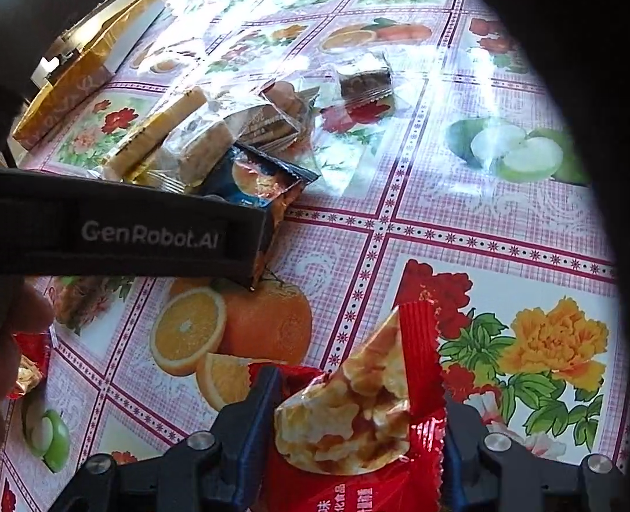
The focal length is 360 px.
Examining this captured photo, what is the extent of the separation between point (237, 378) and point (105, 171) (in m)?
0.151

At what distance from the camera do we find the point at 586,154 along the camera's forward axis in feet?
0.450

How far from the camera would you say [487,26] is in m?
0.218

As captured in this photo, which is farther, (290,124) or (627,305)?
(290,124)

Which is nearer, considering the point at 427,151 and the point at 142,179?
the point at 427,151

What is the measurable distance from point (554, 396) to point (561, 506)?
54 millimetres

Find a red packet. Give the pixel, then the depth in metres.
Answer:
(366,483), 0.073 metres

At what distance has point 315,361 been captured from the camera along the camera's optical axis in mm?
135

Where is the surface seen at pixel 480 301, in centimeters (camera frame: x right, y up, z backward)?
(6.2, -1.7, -12.4)

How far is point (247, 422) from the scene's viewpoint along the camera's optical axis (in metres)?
0.082

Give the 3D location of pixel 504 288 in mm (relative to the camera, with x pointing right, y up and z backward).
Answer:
(73, -12, -123)

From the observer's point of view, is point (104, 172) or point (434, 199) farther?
point (104, 172)

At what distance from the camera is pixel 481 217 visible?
0.141m

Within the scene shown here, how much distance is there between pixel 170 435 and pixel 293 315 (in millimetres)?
82

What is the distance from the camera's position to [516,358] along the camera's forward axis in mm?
109

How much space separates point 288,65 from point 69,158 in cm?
22.7

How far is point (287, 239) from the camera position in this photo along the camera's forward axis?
170 mm

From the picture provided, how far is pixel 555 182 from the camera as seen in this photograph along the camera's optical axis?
136 mm
